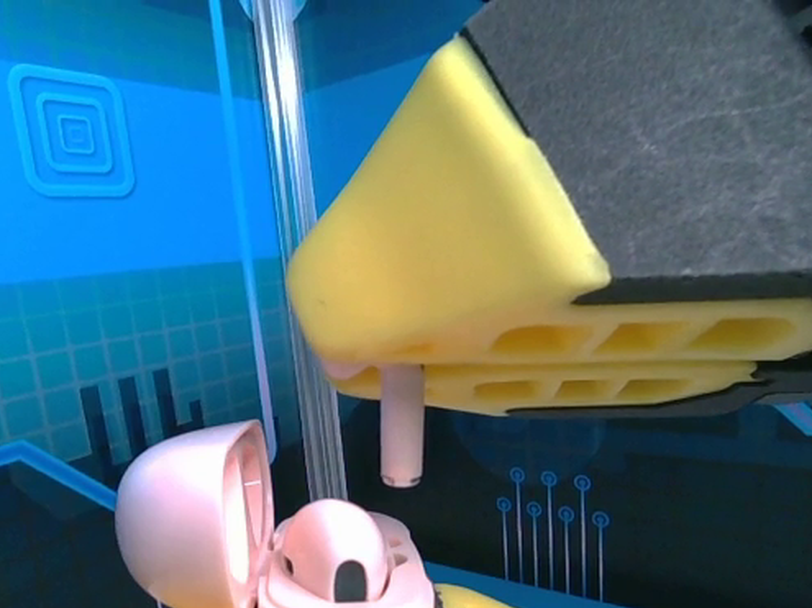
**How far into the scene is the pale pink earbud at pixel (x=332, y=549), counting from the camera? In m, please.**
0.068 meters or so.

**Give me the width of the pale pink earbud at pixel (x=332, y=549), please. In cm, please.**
Best guess: 1.2 centimeters.

